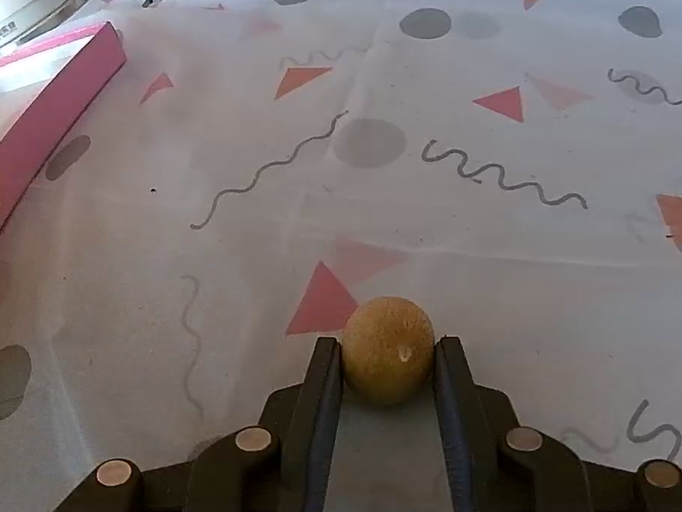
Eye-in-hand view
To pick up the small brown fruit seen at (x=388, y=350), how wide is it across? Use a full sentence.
A gripper closing on the small brown fruit seen at (x=388, y=350) needs an opening of about 2.3 cm.
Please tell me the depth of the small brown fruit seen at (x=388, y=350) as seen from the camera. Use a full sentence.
The distance from the camera to the small brown fruit seen at (x=388, y=350) is 10.7 cm.
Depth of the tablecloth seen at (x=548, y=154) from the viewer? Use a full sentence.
The camera sees the tablecloth seen at (x=548, y=154) at a depth of 17.7 cm.
